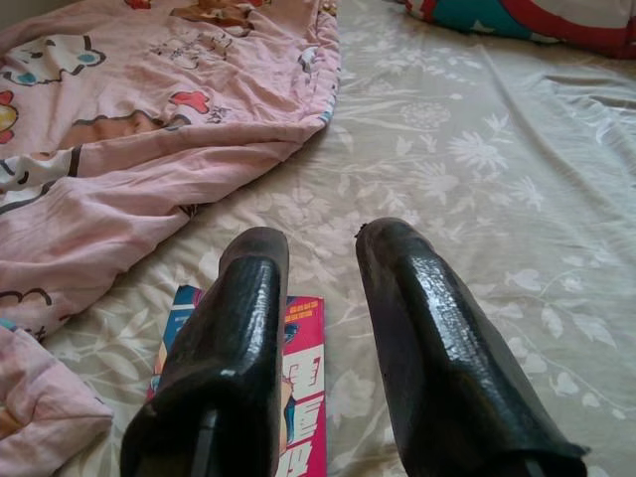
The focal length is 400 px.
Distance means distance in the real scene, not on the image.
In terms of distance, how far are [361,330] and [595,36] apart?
889mm

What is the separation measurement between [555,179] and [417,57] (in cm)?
42.1

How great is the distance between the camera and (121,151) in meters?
0.505

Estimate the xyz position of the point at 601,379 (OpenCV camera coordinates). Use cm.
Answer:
(27.4, 13.7, 37.0)

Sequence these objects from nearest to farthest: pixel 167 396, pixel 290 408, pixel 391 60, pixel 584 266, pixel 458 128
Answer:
pixel 167 396 → pixel 290 408 → pixel 584 266 → pixel 458 128 → pixel 391 60

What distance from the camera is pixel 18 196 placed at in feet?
1.523

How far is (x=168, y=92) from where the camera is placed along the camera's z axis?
0.652 metres

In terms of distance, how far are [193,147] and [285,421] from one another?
35.9 cm

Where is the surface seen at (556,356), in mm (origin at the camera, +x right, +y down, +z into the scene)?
(240, 120, 386)

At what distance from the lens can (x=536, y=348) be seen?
391 mm

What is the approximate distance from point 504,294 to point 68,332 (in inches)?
17.70

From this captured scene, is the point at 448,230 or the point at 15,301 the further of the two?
the point at 448,230

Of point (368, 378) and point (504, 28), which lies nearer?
point (368, 378)

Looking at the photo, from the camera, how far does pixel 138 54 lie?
756mm

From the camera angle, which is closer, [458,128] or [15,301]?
[15,301]

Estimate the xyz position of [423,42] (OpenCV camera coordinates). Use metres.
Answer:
(0.252, -0.439, 0.893)

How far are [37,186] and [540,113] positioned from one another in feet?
2.586

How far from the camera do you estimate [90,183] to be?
463 mm

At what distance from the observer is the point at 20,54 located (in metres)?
0.721

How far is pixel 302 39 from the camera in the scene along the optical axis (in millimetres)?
835

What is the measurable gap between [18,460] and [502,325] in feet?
1.427

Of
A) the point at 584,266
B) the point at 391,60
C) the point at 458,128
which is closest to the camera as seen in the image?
the point at 584,266

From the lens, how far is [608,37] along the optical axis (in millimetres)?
837
